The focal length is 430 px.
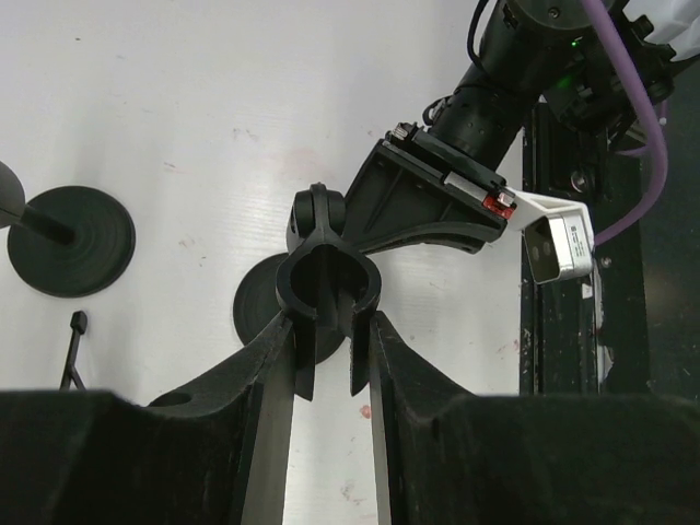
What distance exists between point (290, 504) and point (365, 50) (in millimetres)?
492

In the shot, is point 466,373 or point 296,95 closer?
point 466,373

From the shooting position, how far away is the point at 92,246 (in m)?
0.401

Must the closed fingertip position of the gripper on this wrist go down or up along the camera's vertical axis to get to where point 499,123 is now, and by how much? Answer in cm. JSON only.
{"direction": "up", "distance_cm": 11.7}

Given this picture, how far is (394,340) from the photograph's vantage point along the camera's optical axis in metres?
0.111

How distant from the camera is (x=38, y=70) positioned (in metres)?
0.444

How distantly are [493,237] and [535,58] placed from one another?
10.7cm

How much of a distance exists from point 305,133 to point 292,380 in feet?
1.284

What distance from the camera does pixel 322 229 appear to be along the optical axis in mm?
145

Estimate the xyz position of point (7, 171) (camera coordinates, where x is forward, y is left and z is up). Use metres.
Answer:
(0.229, 0.187, 0.052)

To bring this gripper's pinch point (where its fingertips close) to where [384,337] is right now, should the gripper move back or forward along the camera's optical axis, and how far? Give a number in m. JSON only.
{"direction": "back", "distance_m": 0.035}

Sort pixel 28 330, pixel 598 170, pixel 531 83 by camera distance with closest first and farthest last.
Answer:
pixel 531 83 → pixel 28 330 → pixel 598 170

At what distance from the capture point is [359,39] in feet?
1.651

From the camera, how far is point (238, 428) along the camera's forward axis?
6.8 cm

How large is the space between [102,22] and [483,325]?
1.736 feet

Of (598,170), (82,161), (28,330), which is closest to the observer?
(28,330)

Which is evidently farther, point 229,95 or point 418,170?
point 229,95

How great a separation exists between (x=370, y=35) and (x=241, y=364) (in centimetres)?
51.0

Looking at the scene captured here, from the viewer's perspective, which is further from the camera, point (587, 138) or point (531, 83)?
point (587, 138)

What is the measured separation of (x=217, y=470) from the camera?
5.8cm

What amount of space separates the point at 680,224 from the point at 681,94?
17.7 centimetres

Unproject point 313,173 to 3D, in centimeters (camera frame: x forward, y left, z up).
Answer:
(46.1, 4.2, 10.2)

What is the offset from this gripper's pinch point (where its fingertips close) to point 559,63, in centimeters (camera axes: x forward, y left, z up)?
(9.9, -12.7, 13.8)

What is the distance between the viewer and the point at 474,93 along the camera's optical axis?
288 millimetres

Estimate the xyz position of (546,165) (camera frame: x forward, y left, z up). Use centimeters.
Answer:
(49.8, -22.6, 11.9)

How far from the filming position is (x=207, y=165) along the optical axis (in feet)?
1.467

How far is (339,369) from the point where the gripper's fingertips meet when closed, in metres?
0.286
